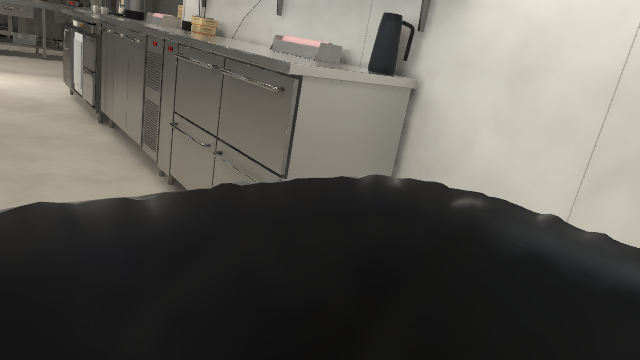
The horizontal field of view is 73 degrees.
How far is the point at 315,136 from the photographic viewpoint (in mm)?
1677

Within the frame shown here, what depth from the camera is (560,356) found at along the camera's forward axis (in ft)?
0.931

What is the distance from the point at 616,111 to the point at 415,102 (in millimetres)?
785

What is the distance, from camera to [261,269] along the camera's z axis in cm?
26.1

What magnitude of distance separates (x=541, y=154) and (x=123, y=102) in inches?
110.96

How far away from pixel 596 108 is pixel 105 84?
3473 millimetres

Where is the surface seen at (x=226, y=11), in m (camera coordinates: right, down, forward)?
(-0.703, -1.267, 3.261)

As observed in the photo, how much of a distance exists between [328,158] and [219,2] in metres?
2.189

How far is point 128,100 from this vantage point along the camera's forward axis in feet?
10.132

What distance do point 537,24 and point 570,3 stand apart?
0.114 metres

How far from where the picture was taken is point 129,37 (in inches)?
111.63

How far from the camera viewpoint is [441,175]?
6.088 feet

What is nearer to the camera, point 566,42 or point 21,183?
point 566,42

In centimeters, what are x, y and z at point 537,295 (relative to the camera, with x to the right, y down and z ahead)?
(14.7, 7.8, 29.3)

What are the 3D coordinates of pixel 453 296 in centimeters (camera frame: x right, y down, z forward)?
(10.1, 8.8, 32.8)

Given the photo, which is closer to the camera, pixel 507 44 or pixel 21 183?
pixel 507 44

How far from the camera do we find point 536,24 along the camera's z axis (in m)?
1.514

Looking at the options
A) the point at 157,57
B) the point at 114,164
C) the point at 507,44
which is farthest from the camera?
the point at 114,164

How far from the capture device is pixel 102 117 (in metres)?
4.088

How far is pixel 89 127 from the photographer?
3.684 m

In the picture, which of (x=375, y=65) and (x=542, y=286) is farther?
(x=375, y=65)

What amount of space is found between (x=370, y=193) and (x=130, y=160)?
3076 millimetres

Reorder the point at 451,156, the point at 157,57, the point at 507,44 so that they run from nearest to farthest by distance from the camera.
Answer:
the point at 507,44 < the point at 451,156 < the point at 157,57
